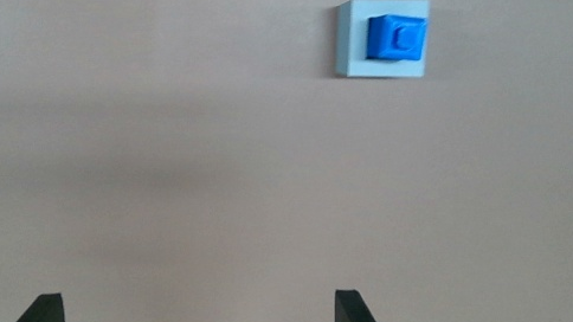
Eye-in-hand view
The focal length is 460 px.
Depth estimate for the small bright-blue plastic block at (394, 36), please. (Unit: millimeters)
500 millimetres

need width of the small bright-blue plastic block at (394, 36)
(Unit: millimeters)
60 millimetres

